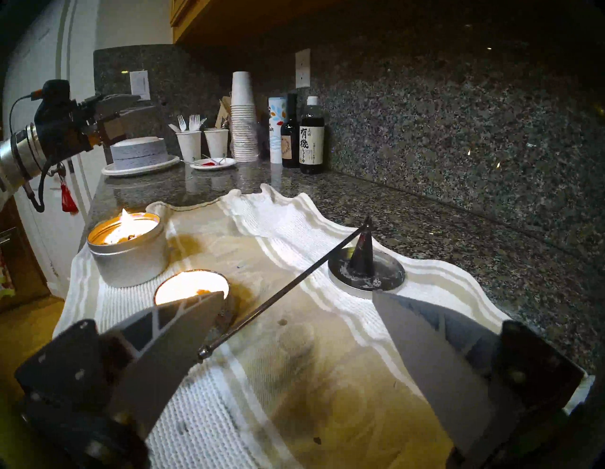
(1) how far between the spot at pixel <239, 130> and the spot at pixel <235, 182>
Answer in cm. Number only.
Solution: 30
(2) Depth reading at the spot at pixel <346, 217>? Answer in cm. Number only.
Solution: 39
(3) Work out how far the spot at pixel <141, 167> is from the spot at pixel <346, 217>. Answer in cm. Number only.
Solution: 66
(4) Tell me the distance from the viewpoint to the spot at pixel <263, 221>. Answer in cm. Number only.
Solution: 36
(5) What is the distance between the camera and the spot at pixel <141, 167>? Answer in cm. Number only.
Solution: 66
(6) Say how far the spot at pixel <423, 242> is from the spot at pixel <299, 128>. Answer in cm. Number only.
Solution: 51
(7) At what distance from the camera does the spot at pixel <235, 182> appear? Answer in cm. Number only.
Solution: 58
